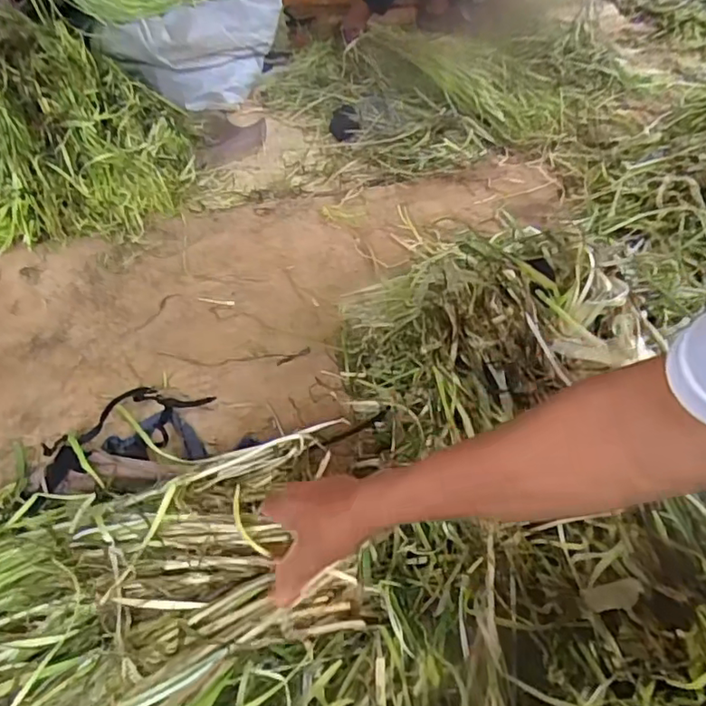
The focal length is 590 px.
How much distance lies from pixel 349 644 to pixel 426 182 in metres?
1.150

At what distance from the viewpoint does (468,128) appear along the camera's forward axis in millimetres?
1634

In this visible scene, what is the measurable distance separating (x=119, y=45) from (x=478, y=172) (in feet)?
3.191

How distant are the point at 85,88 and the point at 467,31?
52.31 inches

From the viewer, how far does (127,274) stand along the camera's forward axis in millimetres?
1098

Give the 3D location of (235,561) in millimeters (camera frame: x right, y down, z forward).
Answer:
(-116, 206, 573)

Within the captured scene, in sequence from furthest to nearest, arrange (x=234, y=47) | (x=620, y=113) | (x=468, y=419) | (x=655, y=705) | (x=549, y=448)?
(x=620, y=113), (x=234, y=47), (x=468, y=419), (x=655, y=705), (x=549, y=448)

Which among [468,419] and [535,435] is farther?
[468,419]

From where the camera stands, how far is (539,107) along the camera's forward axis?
1.745m

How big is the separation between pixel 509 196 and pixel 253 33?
0.841 m

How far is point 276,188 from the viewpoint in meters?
1.400

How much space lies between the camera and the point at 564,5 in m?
2.386

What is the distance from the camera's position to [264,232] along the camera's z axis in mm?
1246

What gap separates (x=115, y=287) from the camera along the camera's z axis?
106.5 centimetres

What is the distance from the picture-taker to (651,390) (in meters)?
0.345

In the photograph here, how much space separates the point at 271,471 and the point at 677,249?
3.082 ft

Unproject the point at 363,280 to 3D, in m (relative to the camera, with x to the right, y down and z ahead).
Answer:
(0.018, -0.136, 1.110)

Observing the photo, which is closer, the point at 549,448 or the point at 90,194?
the point at 549,448

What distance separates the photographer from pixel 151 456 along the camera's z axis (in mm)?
782

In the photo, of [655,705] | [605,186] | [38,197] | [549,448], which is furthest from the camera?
[605,186]

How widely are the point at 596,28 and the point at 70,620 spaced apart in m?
2.603

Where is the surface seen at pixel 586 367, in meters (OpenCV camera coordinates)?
(0.230, 0.014, 0.601)

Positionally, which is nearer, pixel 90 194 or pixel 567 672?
pixel 567 672
